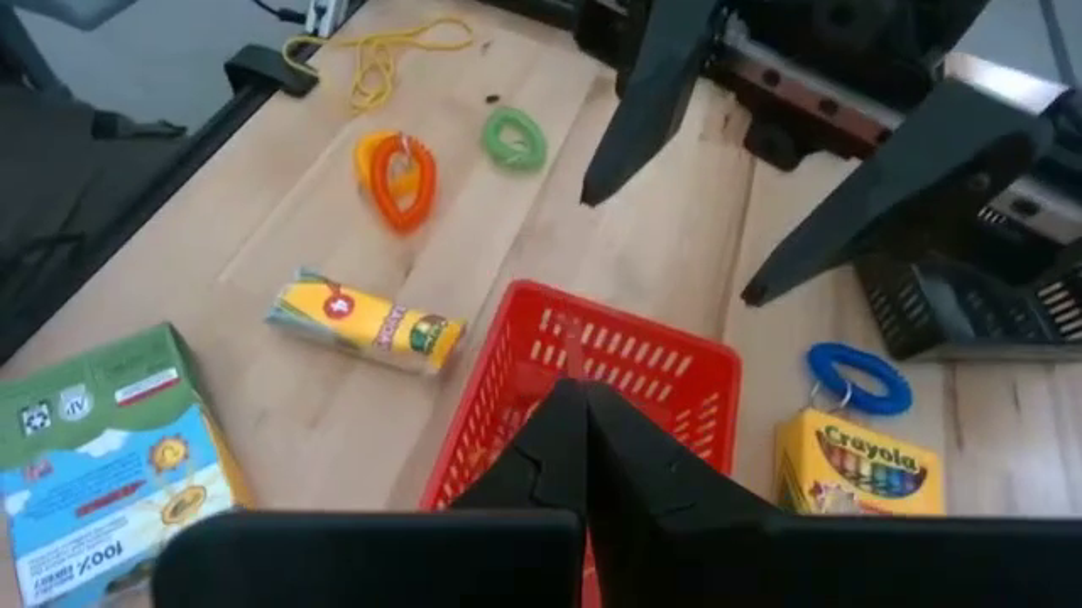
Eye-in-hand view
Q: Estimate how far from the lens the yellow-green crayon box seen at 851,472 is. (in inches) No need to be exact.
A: 10 in.
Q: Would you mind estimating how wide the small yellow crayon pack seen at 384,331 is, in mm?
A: 29 mm.
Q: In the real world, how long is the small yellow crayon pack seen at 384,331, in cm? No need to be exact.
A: 9 cm.
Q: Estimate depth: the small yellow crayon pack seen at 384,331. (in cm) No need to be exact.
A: 27 cm.
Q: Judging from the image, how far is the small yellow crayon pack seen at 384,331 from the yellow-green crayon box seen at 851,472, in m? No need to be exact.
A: 0.24 m.
